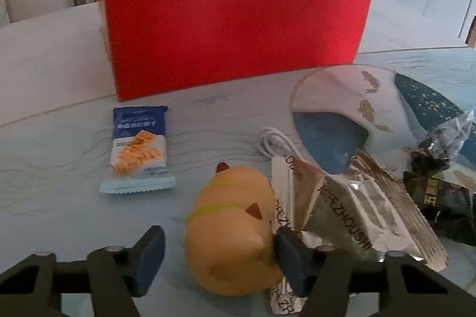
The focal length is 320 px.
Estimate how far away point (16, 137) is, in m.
0.246
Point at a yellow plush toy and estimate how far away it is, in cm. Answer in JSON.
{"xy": [228, 237], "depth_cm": 13.7}
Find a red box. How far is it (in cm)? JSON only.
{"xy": [190, 13], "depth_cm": 24.5}
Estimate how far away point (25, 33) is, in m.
0.406
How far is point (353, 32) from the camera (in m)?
0.327
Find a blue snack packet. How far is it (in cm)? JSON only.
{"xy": [137, 155], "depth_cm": 21.6}
